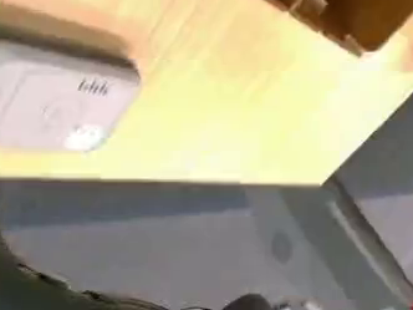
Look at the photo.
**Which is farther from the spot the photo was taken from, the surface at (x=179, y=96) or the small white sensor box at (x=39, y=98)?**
the surface at (x=179, y=96)

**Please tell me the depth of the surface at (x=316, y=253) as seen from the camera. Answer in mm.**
1537 mm

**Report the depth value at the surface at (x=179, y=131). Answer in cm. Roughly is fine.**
55 cm

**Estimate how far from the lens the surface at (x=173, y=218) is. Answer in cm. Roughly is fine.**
230 cm

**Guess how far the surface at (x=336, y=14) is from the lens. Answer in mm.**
347 mm

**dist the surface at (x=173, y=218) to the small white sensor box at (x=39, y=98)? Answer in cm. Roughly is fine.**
193 cm

